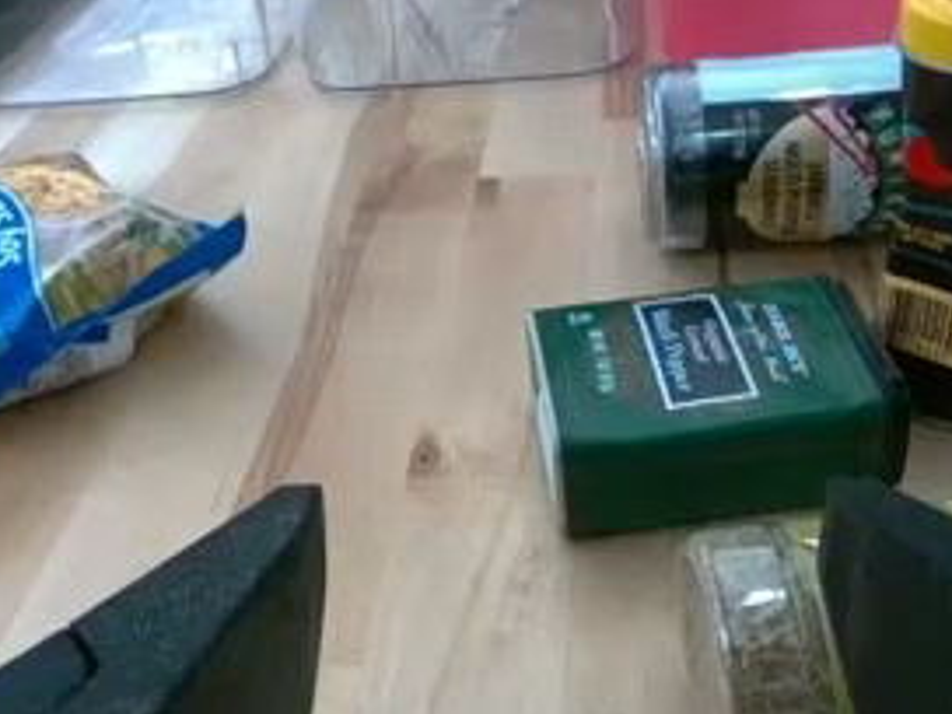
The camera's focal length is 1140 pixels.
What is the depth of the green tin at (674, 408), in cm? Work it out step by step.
Actual size: about 8.2 cm
Endpoints: (541, 426), (898, 380)
Apparent size = sqrt((898 - 541)^2 + (426 - 380)^2) = 360 px
Distance from the camera = focal length * actual size / apparent size = 1140 * 8.2 / 360 = 26.0 cm
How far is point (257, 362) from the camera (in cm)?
34.6
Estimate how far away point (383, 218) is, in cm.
40.9
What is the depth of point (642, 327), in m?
0.282
